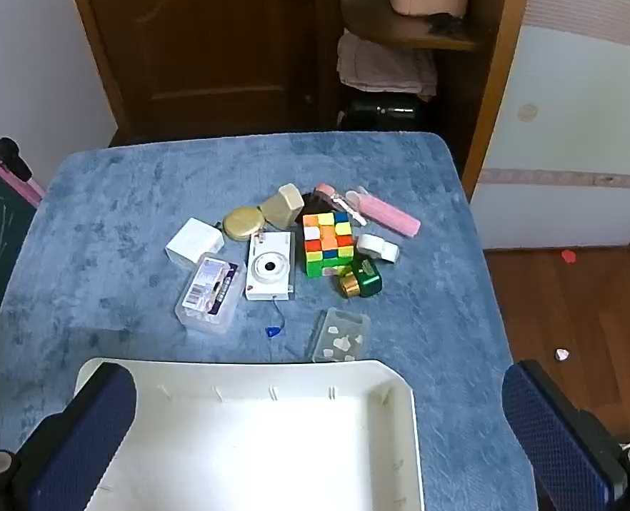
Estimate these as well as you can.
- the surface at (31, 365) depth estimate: 0.442 meters
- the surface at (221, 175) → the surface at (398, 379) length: 0.384 meters
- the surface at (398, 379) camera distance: 0.371 meters
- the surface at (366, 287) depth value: 0.468 meters
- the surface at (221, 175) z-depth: 0.608 meters
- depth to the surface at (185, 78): 1.457 meters
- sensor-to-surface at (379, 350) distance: 0.452 meters
